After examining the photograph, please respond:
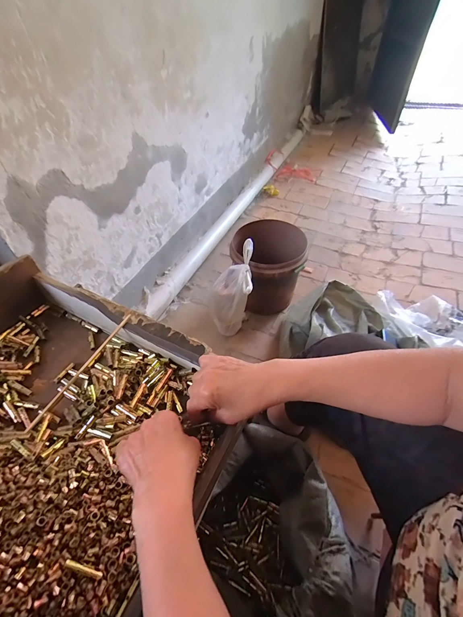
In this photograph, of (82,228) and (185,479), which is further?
(82,228)

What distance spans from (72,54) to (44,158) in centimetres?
20.4

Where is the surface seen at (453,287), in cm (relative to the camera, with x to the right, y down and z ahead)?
(84.2, -7.9, 109.3)

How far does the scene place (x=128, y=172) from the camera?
788mm

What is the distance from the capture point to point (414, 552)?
307 millimetres

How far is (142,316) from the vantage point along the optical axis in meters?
0.582

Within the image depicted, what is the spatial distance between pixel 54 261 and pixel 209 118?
0.770 metres

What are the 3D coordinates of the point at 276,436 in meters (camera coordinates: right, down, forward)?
(0.090, 0.256, 0.576)

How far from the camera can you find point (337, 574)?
17.63 inches

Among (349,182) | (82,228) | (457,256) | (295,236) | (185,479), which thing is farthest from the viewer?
(349,182)

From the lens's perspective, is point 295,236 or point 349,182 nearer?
point 295,236

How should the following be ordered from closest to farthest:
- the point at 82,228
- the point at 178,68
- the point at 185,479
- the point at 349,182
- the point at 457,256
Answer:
the point at 185,479
the point at 82,228
the point at 178,68
the point at 457,256
the point at 349,182

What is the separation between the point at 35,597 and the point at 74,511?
0.072 meters

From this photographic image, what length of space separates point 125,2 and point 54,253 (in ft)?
1.835

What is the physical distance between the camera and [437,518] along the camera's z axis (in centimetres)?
31.1

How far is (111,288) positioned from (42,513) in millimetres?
655

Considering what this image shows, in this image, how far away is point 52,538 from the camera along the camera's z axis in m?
0.313

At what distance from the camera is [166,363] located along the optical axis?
472mm

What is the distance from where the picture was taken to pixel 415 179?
1751mm

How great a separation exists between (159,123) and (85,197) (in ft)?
1.084

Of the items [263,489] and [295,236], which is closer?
[263,489]

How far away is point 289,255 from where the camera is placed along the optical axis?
115.6cm

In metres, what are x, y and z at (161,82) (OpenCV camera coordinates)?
(-0.190, -0.612, 0.781)
